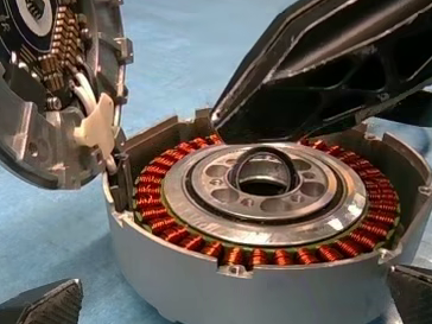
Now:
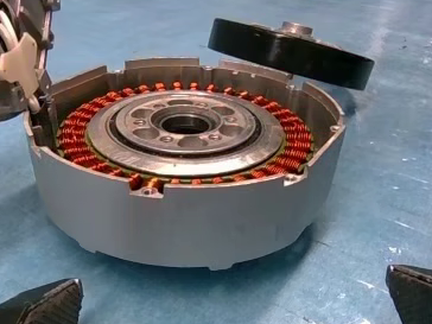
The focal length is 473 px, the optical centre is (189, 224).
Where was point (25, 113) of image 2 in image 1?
[103, 175]
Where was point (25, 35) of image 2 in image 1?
[103, 95]
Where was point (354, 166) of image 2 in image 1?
out of view
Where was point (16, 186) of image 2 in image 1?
[87, 238]
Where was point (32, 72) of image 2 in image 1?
[109, 132]
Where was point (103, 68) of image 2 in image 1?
[175, 118]
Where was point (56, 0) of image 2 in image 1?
[129, 54]
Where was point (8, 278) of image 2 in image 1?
out of view
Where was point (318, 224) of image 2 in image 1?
hidden
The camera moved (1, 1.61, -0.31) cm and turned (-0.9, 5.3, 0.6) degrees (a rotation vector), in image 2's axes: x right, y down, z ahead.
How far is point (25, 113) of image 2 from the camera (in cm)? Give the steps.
Match in image 1: (103, 175)
Lens distortion: small
With the camera's turn undone = (103, 175) rotated by (0.9, -5.3, -0.6) degrees = (56, 167)
Disparity in y = 167 - 113 = 54 px
Pixels from centre = 167 - 224 = -57 px
Depth = (focal length × move down - pixels from centre × move ahead) / disparity = (473 × 1.61 - (-57) × (-0.31)) / 54 = (761.53 - 17.67) / 54 = 743.86 / 54 = 13.8 cm
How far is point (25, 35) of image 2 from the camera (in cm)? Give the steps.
Match in image 1: (103, 95)
Lens distortion: small
With the camera's turn undone = (103, 95) rotated by (0.9, -5.3, -0.6) degrees = (55, 85)
Disparity in y = 85 - 35 = 50 px
Pixels from centre = 85 - 224 = -139 px
Depth = (focal length × move down - pixels from centre × move ahead) / disparity = (473 × 1.61 - (-139) × (-0.31)) / 50 = (761.53 - 43.09) / 50 = 718.44 / 50 = 14.4 cm
